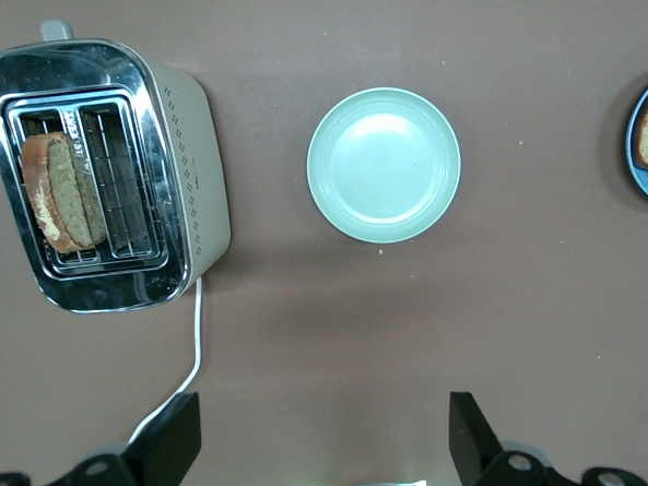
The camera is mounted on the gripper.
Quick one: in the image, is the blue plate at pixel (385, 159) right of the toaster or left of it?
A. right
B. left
A.

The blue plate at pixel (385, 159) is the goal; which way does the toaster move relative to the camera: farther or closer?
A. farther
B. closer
A.

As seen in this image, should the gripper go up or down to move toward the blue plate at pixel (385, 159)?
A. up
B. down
A.

